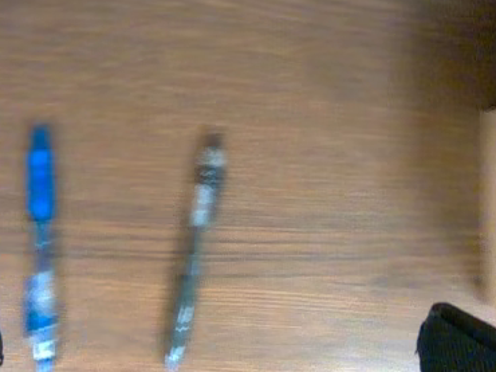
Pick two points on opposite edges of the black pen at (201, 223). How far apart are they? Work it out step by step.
Real size ≈ 14.5 cm
Opposite edges: (177, 368), (216, 135)
Size in the image = sqrt((216 - 177)^2 + (368 - 135)^2) = 236 px
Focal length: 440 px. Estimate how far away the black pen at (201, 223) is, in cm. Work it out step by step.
Distance from the camera = focal length * real size / size in the image = 440 * 14.5 / 236 = 27.0 cm
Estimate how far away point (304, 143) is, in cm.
28.4
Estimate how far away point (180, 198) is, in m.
0.270
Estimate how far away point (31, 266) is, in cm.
25.6
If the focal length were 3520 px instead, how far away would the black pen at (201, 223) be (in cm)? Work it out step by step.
Distance from the camera = focal length * real size / size in the image = 3520 * 14.5 / 236 = 216.3 cm
